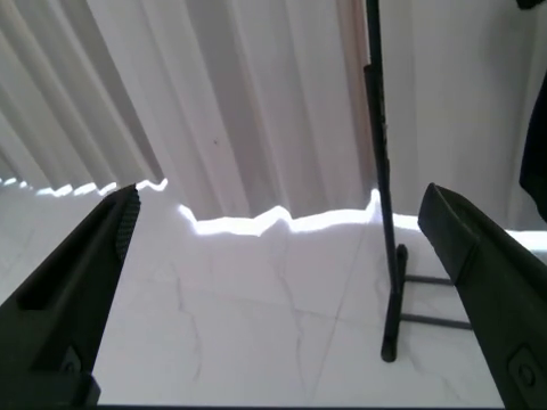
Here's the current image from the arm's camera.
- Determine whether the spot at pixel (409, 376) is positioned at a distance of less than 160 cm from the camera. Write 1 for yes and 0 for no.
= 1
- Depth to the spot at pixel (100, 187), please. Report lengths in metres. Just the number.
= 1.974
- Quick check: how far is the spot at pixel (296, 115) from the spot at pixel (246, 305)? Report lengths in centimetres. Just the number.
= 65.9
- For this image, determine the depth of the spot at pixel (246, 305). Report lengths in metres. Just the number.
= 1.241
